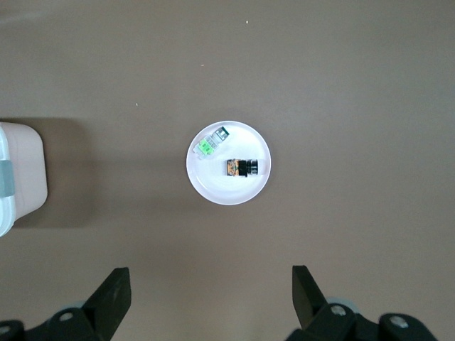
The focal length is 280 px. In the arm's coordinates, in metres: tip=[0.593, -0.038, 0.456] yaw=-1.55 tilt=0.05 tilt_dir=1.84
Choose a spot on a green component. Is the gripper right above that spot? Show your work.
Green component: at (207, 148)
Going straight down, the gripper lands at: (232, 173)
Offset right in the picture ≈ -0.054 m
Offset up in the picture ≈ 0.053 m
Picture right, in the arm's axes = (cos(yaw), sin(yaw)) = (cos(-1.55), sin(-1.55)) = (0.021, -1.000)
Picture up, in the arm's axes = (-sin(yaw), cos(yaw)) = (1.000, 0.021)
Move = offset right × picture right + offset up × picture up = -0.054 × (0.021, -1.000) + 0.053 × (1.000, 0.021) = (0.052, 0.055) m
Target = tip + move = (0.593, -0.038) + (0.052, 0.055) = (0.645, 0.017) m
Length of the move = √(0.052² + 0.055²) = 0.076 m
Lined up (within 0.02 m)? 0.076 ≥ 0.02, so no
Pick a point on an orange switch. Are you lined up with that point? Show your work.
Orange switch: at (242, 168)
Going straight down, the gripper lands at: (232, 173)
Offset right in the picture ≈ 0.020 m
Offset up in the picture ≈ 0.011 m
Picture right, in the arm's axes = (cos(yaw), sin(yaw)) = (cos(-1.55), sin(-1.55)) = (0.021, -1.000)
Picture up, in the arm's axes = (-sin(yaw), cos(yaw)) = (1.000, 0.021)
Move = offset right × picture right + offset up × picture up = 0.020 × (0.021, -1.000) + 0.011 × (1.000, 0.021) = (0.011, -0.020) m
Target = tip + move = (0.593, -0.038) + (0.011, -0.020) = (0.604, -0.058) m
Length of the move = √(0.011² + (-0.020)²) = 0.023 m
Lined up (within 0.02 m)? 0.023 ≥ 0.02, so no
